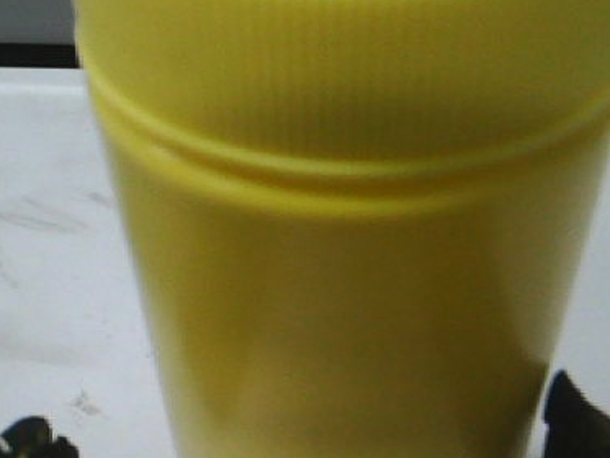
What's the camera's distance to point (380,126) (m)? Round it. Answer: It's roughly 0.08 metres from the lens.
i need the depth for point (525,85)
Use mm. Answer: Estimated at 85 millimetres.
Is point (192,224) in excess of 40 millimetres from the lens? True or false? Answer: true
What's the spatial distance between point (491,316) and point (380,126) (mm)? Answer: That's roughly 35 millimetres.
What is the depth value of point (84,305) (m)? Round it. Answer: 0.26 metres from the camera.
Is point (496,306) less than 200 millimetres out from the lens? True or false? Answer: true
